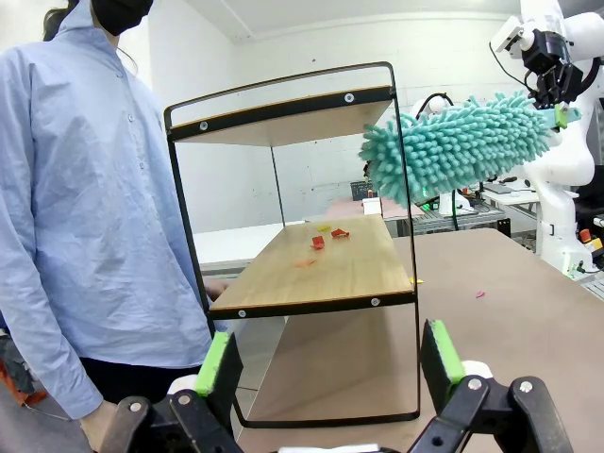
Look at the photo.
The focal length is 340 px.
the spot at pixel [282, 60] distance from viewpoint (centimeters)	329.6
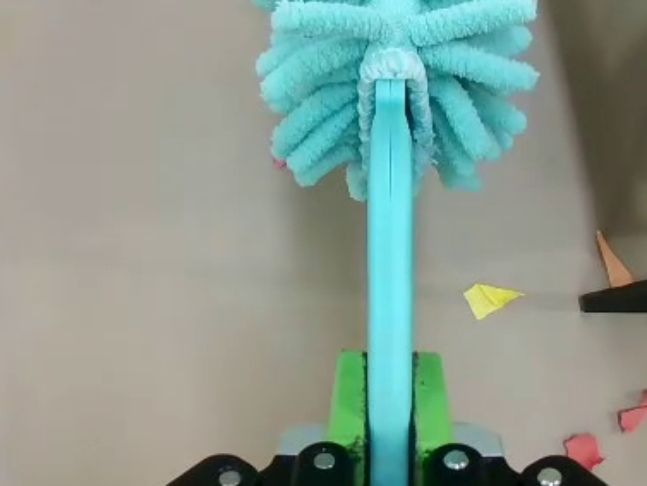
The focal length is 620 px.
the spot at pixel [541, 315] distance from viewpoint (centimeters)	36.9
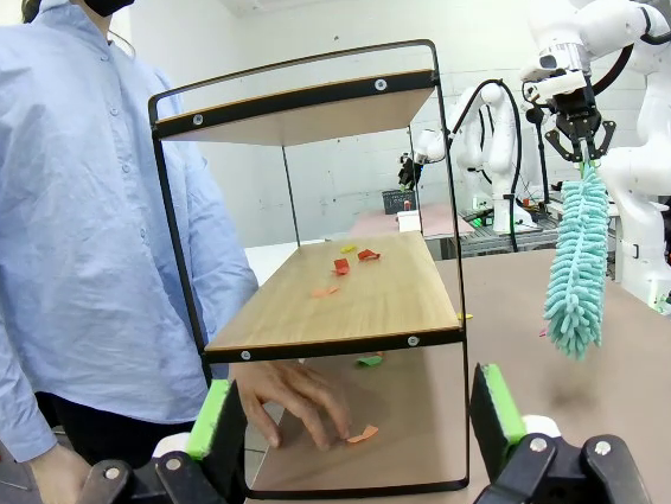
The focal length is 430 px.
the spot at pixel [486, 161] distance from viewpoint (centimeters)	194.1
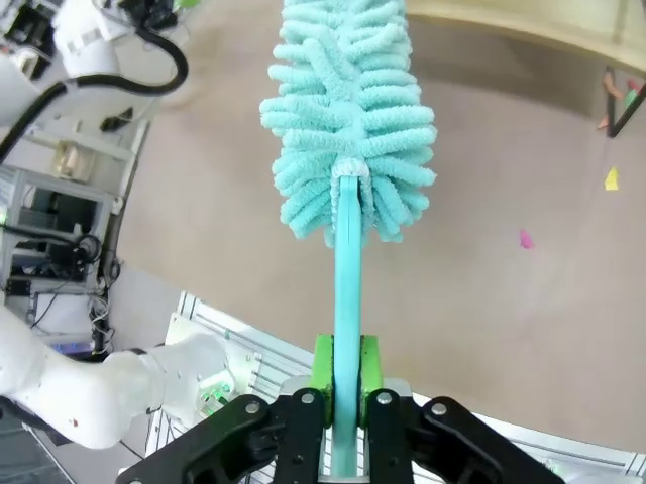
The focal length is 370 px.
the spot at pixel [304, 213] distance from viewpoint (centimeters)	14.0
